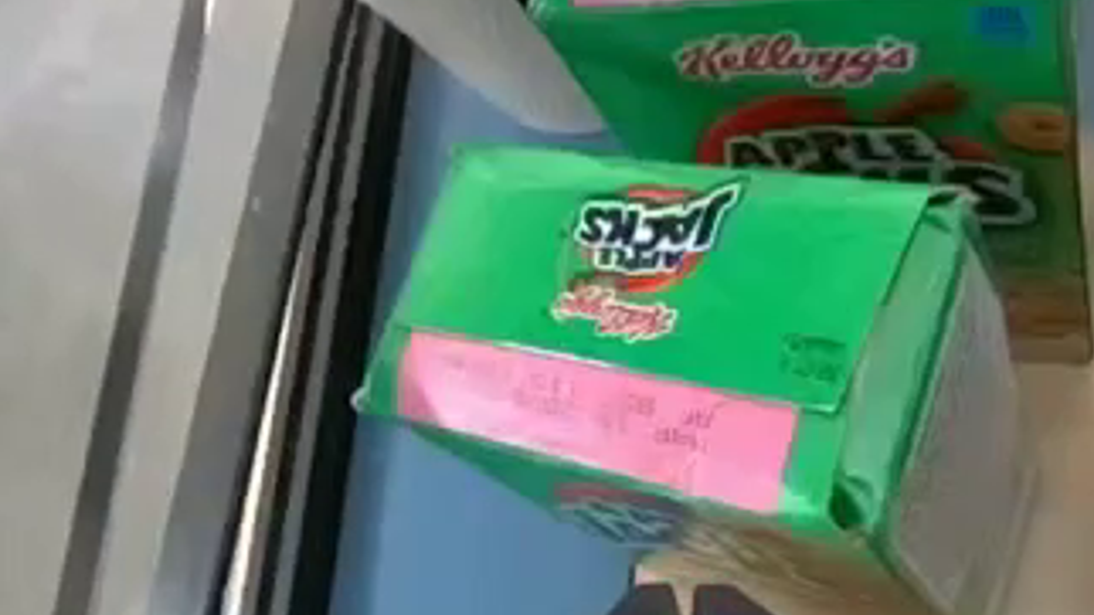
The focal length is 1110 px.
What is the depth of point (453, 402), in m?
0.139
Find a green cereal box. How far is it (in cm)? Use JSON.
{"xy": [803, 5], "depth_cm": 13.9}
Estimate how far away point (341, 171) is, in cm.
37.6
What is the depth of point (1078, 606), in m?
0.212
